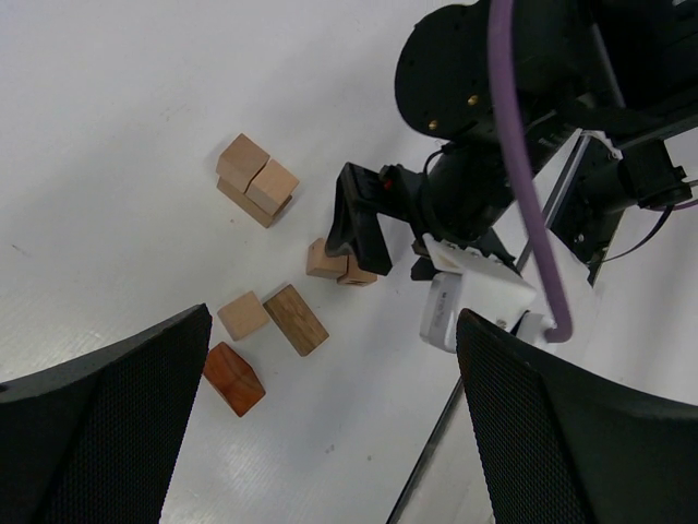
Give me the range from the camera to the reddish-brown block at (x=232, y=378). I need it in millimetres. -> About 336 mm from the camera.
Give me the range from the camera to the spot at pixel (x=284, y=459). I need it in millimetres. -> About 362 mm from the camera.
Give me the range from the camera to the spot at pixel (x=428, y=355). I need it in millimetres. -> About 441 mm from the camera.
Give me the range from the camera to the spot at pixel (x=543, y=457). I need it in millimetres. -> About 81 mm from the camera.
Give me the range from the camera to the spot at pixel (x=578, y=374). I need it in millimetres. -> About 88 mm from the camera.
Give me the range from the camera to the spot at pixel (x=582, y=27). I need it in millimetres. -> About 201 mm from the camera.
